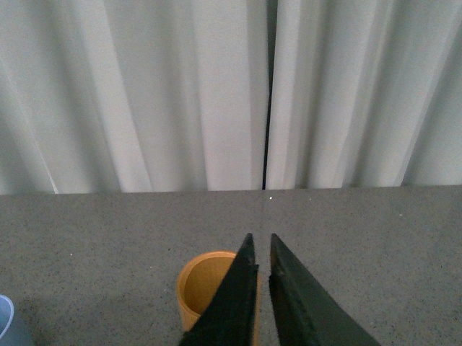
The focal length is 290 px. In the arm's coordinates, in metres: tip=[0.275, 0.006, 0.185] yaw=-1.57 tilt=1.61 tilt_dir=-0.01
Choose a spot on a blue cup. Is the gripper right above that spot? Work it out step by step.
Blue cup: pixel (15, 334)
Spot straight below the gripper: below the picture
Error right in the picture ≈ -0.220 m
Error up in the picture ≈ 0.092 m
Picture right, in the arm's axes = (cos(yaw), sin(yaw)) = (cos(-1.57), sin(-1.57)) = (0.001, -1.000)
Picture up, in the arm's axes = (-sin(yaw), cos(yaw)) = (1.000, 0.001)
Move = error right * picture right + error up * picture up = -0.220 * (0.001, -1.000) + 0.092 * (1.000, 0.001) = (0.092, 0.220) m
Goal = tip + move = (0.275, 0.006) + (0.092, 0.220) = (0.367, 0.226) m
Length of the move = sqrt(0.092^2 + 0.220^2) = 0.238 m
Lined up (within 0.02 m)? 0.238 >= 0.02, so no
